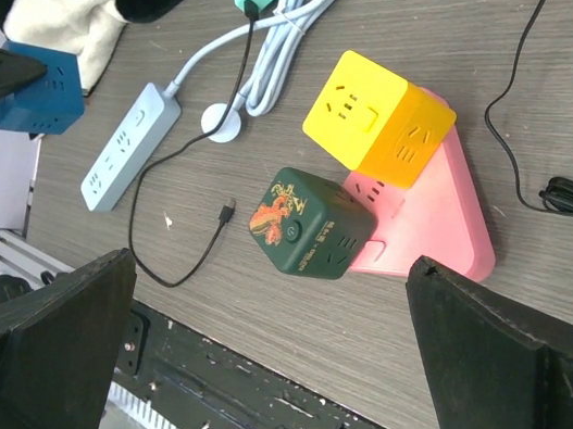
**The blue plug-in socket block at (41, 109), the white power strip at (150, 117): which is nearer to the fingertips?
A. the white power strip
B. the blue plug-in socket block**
B.

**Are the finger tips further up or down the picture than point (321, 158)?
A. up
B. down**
B.

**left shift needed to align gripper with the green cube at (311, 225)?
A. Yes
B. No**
B.

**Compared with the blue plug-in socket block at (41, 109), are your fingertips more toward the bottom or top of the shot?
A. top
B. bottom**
B.

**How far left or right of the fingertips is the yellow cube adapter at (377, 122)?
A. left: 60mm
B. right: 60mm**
B.

